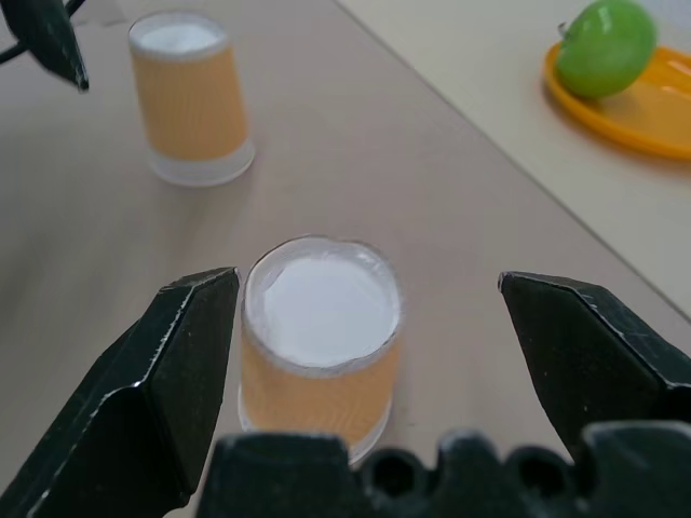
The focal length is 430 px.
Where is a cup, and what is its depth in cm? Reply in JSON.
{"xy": [186, 76], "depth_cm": 23.0}
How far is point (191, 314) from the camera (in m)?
0.070
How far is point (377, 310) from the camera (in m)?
0.147
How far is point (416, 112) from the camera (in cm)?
37.2
